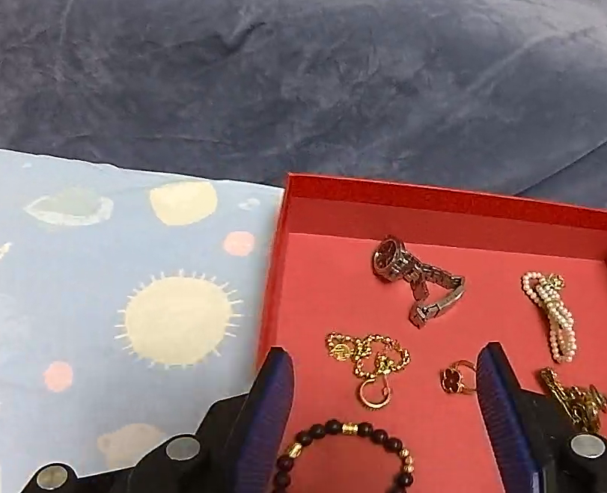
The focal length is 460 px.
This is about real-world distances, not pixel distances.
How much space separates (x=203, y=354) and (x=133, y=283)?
64 mm

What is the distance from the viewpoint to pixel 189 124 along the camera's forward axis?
761 mm

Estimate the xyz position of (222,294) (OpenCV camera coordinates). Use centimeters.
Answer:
(-4.7, 2.7, 26.6)

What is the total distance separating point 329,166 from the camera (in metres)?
0.74

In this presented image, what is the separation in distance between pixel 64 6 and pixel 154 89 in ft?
0.79

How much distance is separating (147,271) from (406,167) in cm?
52.7

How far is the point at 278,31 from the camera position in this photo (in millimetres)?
636

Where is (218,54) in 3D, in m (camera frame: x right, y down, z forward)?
(-0.141, -0.294, 0.674)

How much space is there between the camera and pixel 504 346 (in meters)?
0.25

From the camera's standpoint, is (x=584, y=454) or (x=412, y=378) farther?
(x=412, y=378)

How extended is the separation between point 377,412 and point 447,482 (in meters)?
0.05

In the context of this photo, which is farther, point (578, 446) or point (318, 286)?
point (318, 286)

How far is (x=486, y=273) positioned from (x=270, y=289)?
0.486ft

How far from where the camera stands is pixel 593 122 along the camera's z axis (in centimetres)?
60.8

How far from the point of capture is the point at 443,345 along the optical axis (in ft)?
0.82

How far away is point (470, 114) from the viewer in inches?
25.38

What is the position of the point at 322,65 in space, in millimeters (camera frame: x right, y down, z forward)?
(22, -268, 653)

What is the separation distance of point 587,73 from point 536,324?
1.748 feet

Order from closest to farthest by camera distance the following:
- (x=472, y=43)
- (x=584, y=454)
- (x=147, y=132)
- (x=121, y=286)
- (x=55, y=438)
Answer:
(x=584, y=454) < (x=55, y=438) < (x=121, y=286) < (x=472, y=43) < (x=147, y=132)

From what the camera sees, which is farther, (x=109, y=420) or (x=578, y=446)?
(x=109, y=420)

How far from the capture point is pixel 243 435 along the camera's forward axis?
8.4 cm

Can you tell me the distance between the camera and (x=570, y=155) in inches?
25.21

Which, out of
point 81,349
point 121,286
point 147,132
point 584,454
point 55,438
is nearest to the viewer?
point 584,454
